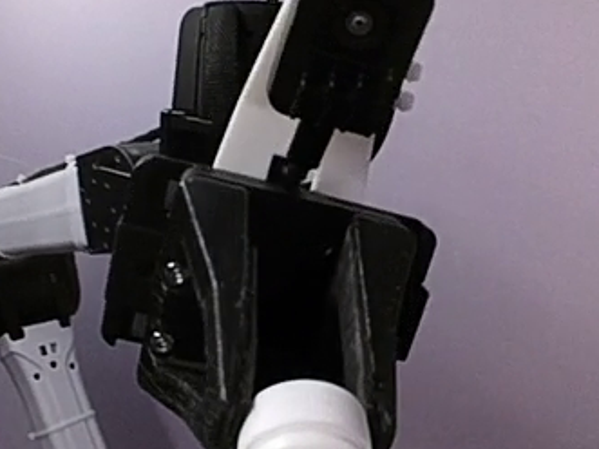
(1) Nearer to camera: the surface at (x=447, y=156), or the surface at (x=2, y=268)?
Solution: Between the surface at (x=447, y=156) and the surface at (x=2, y=268), the one that comes first in depth is the surface at (x=2, y=268).
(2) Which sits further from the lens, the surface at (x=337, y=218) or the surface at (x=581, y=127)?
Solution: Comparing how far the surface at (x=581, y=127) and the surface at (x=337, y=218) are from the camera, the farther is the surface at (x=581, y=127).
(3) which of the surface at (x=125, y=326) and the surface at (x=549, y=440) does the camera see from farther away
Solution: Ranking the surface at (x=125, y=326) and the surface at (x=549, y=440) by depth, the farther comes out as the surface at (x=549, y=440).
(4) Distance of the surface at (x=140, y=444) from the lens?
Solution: The image puts the surface at (x=140, y=444) at a depth of 69.0 cm.
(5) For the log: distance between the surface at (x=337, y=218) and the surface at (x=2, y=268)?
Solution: The segment joining the surface at (x=337, y=218) and the surface at (x=2, y=268) has a length of 37.7 cm.
